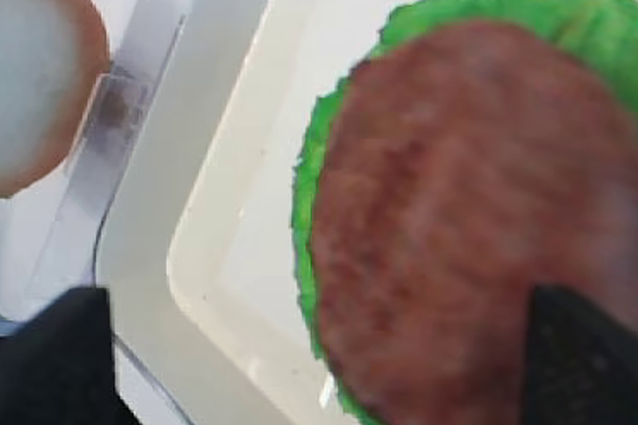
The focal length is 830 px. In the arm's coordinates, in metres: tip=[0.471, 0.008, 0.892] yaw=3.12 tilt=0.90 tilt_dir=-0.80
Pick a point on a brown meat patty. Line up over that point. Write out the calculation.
Brown meat patty: at (487, 228)
Spot straight below the gripper: (462, 340)
Error right in the picture ≈ 0.007 m
Error up in the picture ≈ 0.019 m
Picture right, in the arm's axes = (cos(yaw), sin(yaw)) = (cos(3.12), sin(3.12)) = (-1.000, 0.022)
Picture up, in the arm's axes = (-sin(yaw), cos(yaw)) = (-0.022, -1.000)
Move = error right · picture right + error up · picture up = 0.007 · (-1.000, 0.022) + 0.019 · (-0.022, -1.000) = (-0.007, -0.019) m
Target = tip + move = (0.471, 0.008) + (-0.007, -0.019) = (0.464, -0.011) m
Distance to move = √((-0.007)² + (-0.019)²) = 0.02025 m
Lined up before the move (within 0.02 m)? 0.02025 ≥ 0.02, so no
